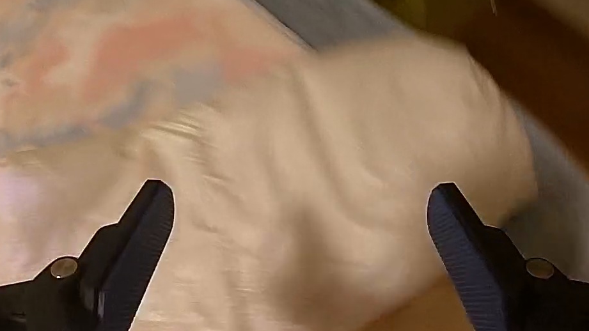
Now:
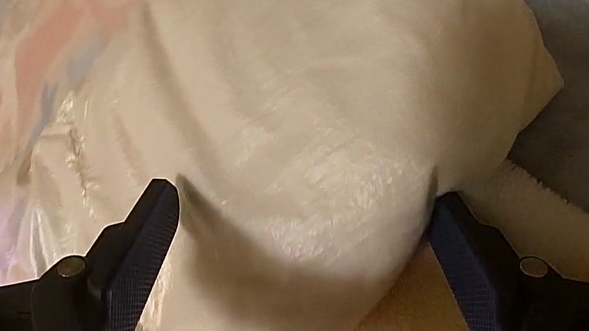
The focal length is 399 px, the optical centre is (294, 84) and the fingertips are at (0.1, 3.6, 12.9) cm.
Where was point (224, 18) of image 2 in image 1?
[361, 106]
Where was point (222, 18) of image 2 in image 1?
[359, 105]
